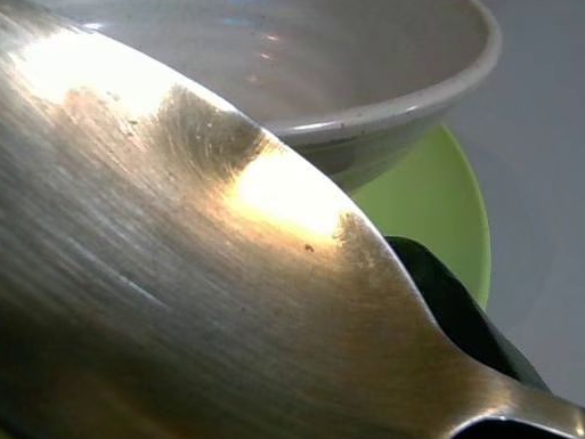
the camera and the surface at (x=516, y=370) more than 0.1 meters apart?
No.
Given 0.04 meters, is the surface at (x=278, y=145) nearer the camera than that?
No.
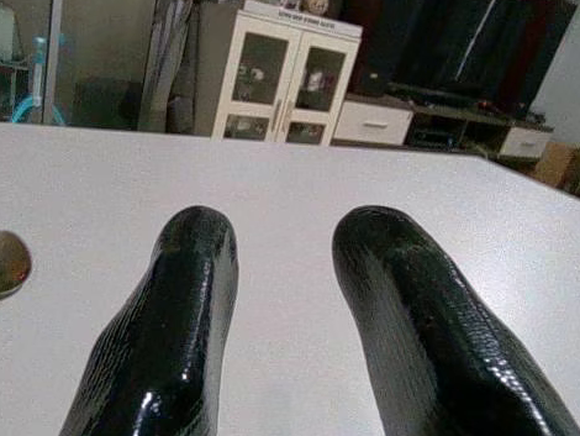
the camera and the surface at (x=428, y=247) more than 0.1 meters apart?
No.
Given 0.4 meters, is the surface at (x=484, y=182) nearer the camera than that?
No.
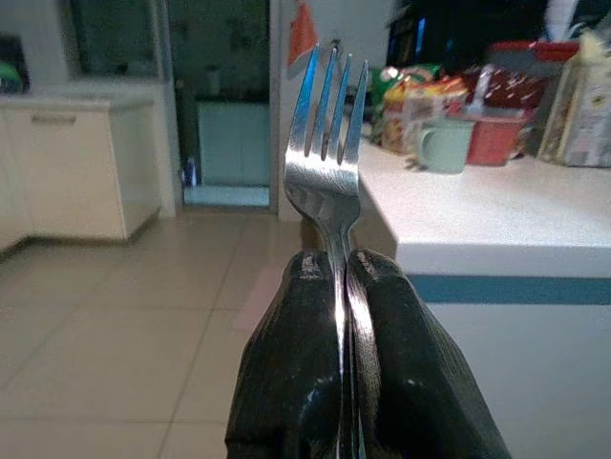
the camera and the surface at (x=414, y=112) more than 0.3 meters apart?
Yes.
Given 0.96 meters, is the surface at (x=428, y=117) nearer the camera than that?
Yes.
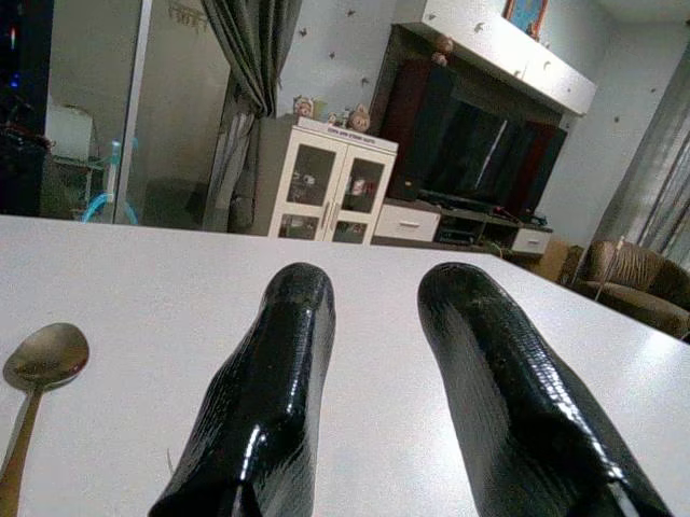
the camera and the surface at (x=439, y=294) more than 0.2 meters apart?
No.
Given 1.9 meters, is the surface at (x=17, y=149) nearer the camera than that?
Yes.
